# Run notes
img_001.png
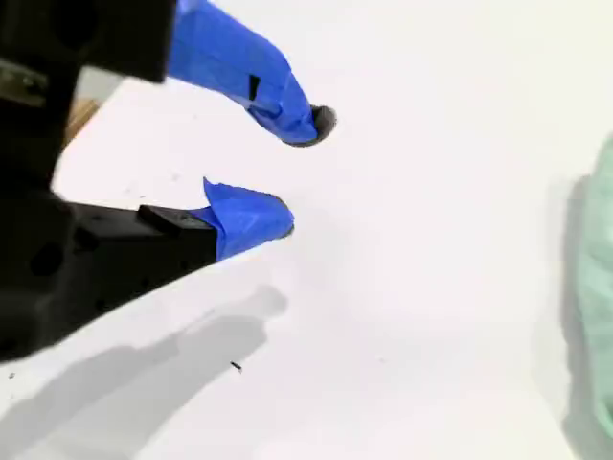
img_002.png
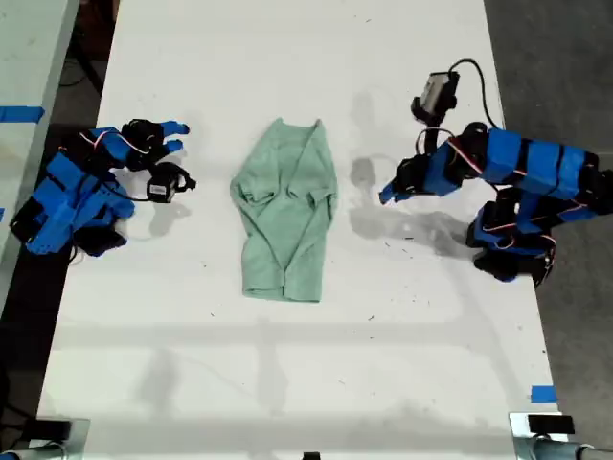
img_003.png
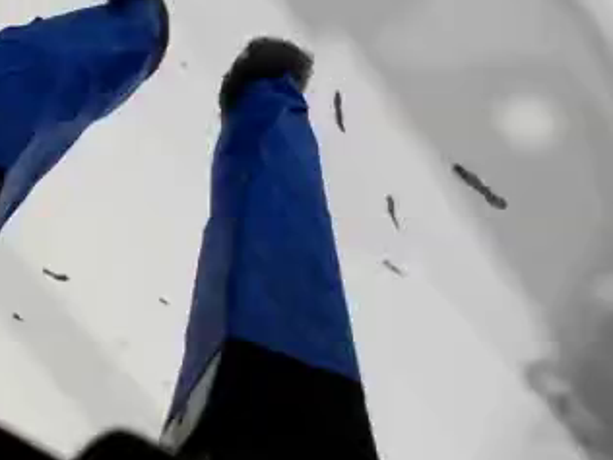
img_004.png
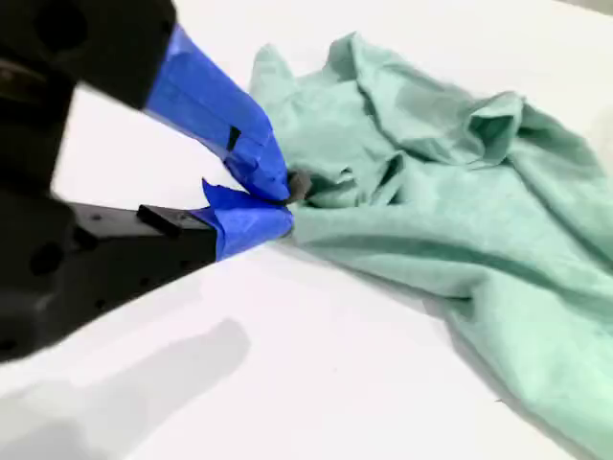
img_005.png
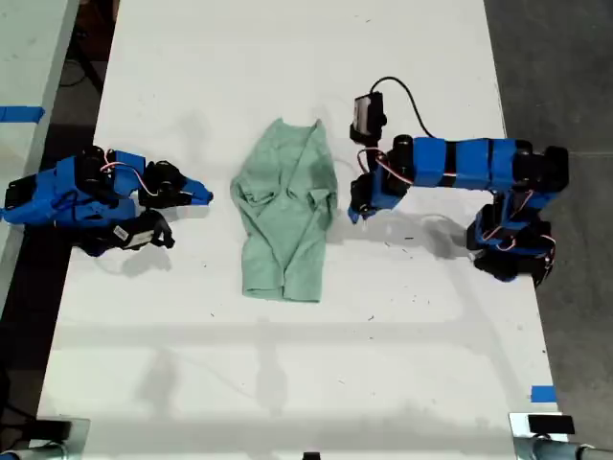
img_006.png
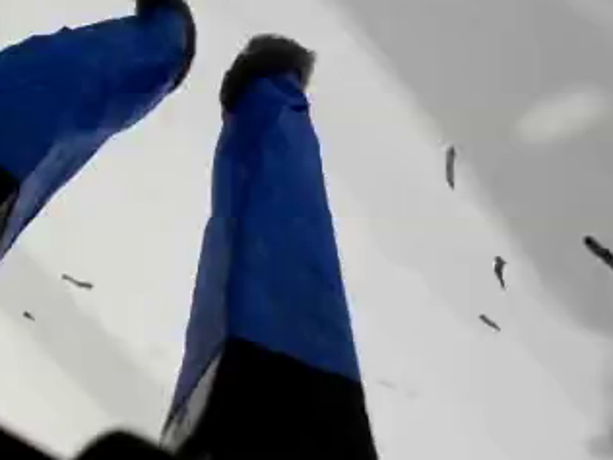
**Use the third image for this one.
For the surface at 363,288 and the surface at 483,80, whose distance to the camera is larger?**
the surface at 363,288

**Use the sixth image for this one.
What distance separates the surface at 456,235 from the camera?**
8.6 inches

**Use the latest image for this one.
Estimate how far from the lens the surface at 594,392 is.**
9.3 inches

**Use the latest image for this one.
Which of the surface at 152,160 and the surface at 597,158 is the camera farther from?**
the surface at 152,160

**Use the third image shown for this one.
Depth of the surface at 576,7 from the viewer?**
7.8 inches

